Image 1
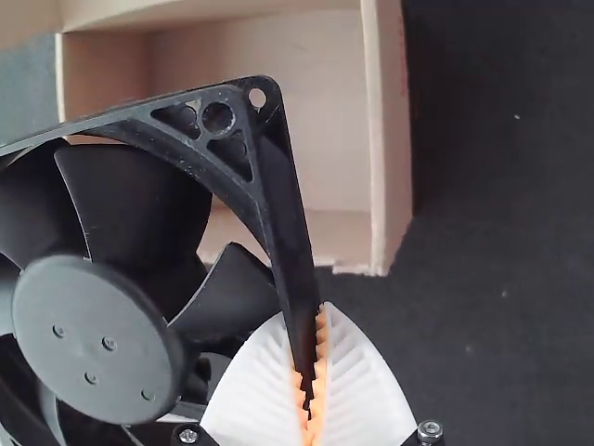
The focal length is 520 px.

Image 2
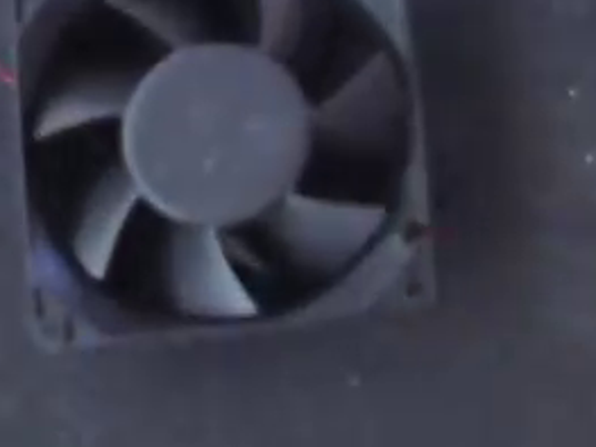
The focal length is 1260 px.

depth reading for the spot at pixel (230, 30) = 29.6 cm.
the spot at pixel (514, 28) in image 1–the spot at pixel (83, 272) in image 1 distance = 24.5 cm.
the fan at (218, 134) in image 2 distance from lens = 29.0 cm.
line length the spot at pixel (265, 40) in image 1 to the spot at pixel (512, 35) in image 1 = 14.6 cm.
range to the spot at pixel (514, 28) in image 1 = 24.1 cm.
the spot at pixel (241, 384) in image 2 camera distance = 31.7 cm.
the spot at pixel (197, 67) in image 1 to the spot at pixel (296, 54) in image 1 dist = 6.8 cm.
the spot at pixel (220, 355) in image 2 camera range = 31.8 cm.
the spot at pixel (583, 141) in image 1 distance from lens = 24.4 cm.
